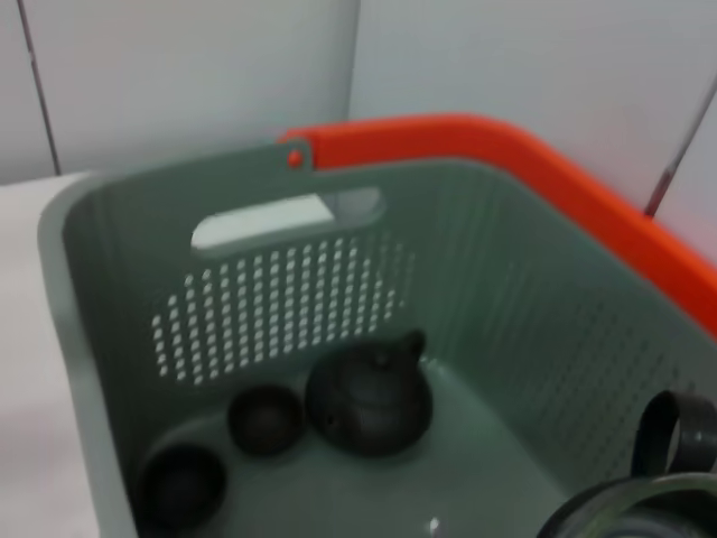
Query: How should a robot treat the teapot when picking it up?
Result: Grip it gently and keep it upright.
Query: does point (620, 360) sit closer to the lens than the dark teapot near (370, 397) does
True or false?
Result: True
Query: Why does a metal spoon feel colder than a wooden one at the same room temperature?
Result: Metal conducts heat away from your hand faster than wood does.
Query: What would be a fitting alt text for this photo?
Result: A dark teapot and two small dark cups sit inside a grey-green plastic basket with an orange handle.
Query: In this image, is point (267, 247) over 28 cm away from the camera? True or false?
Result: True
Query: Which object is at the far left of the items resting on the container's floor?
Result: It is a small, dark, round cup.
